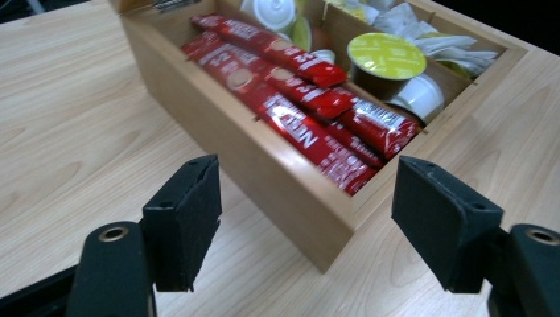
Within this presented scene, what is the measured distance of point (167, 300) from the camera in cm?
17.2

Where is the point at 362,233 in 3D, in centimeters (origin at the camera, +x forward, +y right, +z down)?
(20.5, 5.9, 5.3)

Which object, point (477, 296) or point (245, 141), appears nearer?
point (245, 141)

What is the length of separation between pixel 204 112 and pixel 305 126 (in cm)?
7.2

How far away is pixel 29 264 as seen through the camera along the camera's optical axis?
0.580 ft

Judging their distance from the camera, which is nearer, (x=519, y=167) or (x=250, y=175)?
(x=250, y=175)

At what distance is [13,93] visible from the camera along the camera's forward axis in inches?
10.17

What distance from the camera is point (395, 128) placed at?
0.541 feet

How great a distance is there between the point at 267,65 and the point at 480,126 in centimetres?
22.6

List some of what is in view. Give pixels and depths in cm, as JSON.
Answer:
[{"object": "round yellow-topped capsule", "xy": [386, 56], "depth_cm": 19.3}]

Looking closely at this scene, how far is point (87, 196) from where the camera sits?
8.12 inches

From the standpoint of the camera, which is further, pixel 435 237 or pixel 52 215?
pixel 52 215

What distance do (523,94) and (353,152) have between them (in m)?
0.277

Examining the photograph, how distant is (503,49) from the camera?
230mm

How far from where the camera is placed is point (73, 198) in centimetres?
20.4

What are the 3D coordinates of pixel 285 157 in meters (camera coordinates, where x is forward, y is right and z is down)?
(0.147, 0.003, -0.001)

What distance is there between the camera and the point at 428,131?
0.166 metres

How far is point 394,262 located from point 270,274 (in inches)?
3.35
